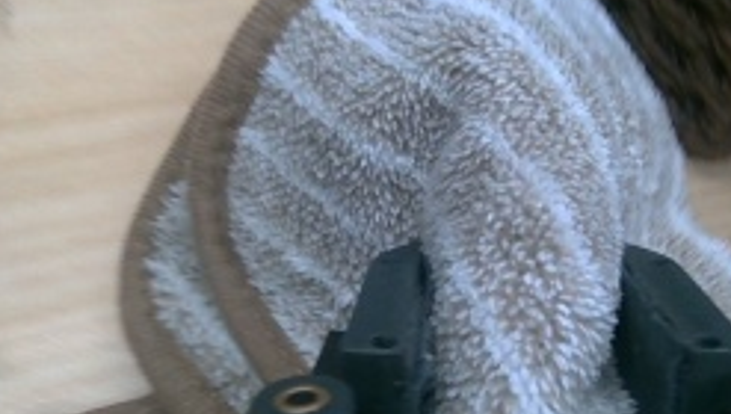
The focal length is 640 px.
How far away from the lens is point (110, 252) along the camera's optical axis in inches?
5.81

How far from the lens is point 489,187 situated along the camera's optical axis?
9.3cm

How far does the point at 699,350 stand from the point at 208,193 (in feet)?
0.304

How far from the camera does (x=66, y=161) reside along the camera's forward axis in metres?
0.161

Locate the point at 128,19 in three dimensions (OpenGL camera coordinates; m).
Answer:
(-0.063, 0.050, -0.189)

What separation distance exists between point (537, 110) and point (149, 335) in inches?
3.01

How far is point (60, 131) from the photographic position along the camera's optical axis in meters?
0.166

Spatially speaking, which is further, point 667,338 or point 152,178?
point 152,178

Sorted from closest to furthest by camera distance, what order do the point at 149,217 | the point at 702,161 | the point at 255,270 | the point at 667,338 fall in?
the point at 667,338, the point at 255,270, the point at 149,217, the point at 702,161

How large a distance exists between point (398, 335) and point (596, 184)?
3.9 centimetres

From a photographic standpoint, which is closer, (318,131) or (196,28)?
(318,131)

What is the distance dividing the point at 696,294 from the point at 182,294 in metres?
0.087

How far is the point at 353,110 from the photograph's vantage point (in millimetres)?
117

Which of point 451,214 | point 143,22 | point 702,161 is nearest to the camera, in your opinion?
point 451,214

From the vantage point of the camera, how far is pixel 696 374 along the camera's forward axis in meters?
0.067

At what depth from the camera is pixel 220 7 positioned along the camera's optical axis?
0.193 meters

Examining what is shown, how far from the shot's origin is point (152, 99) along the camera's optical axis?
6.82 inches

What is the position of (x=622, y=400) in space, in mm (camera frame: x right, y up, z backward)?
(35, -26, -81)

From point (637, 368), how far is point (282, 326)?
0.191 feet

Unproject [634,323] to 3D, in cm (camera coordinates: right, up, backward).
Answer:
(3.6, -1.6, -8.2)

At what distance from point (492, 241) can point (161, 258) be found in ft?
0.224

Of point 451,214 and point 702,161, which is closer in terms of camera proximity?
point 451,214

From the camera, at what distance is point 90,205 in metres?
0.155
